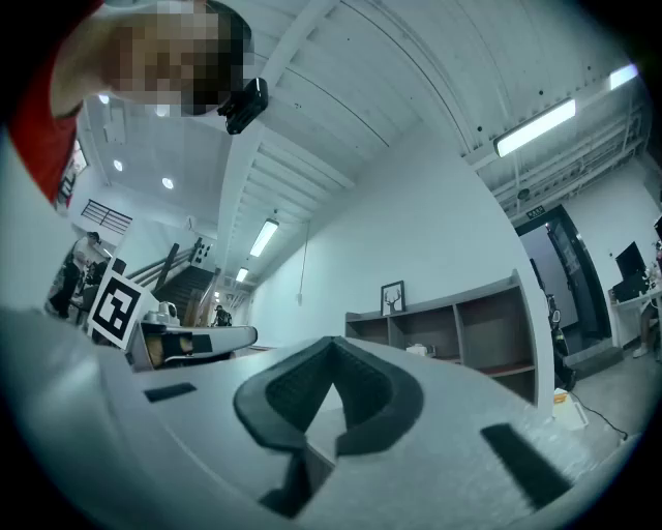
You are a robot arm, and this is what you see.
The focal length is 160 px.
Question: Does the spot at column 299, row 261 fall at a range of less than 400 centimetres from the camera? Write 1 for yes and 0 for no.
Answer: 1

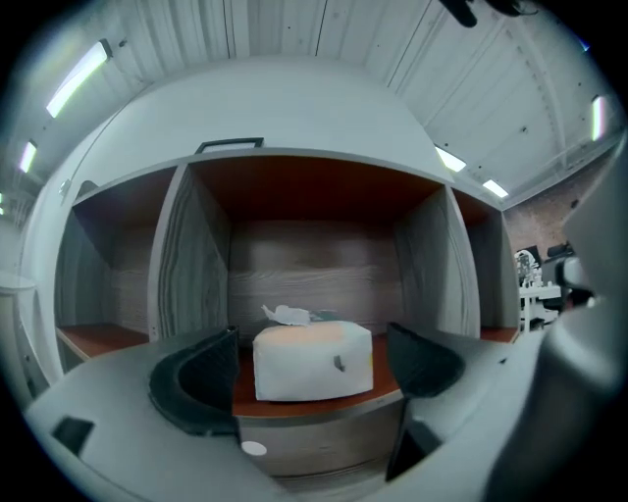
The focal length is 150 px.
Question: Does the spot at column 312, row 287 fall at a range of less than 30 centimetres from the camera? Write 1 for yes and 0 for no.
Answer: 1

